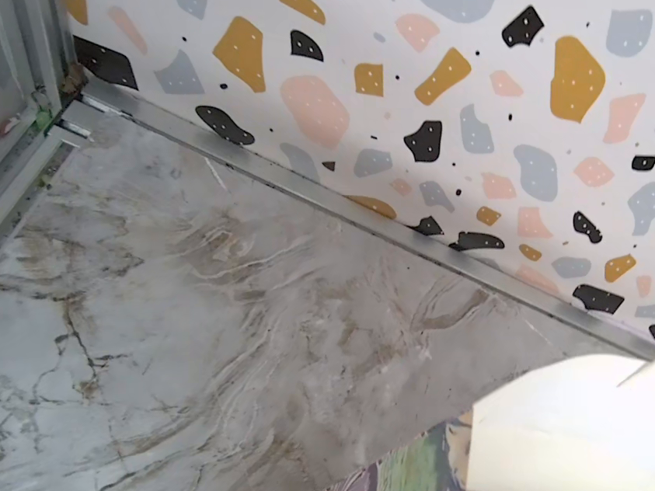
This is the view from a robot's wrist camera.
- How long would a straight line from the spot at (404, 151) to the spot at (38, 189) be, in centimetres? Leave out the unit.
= 27.4
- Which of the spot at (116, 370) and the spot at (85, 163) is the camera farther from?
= spot at (85, 163)
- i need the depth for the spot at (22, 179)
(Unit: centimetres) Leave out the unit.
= 45.8
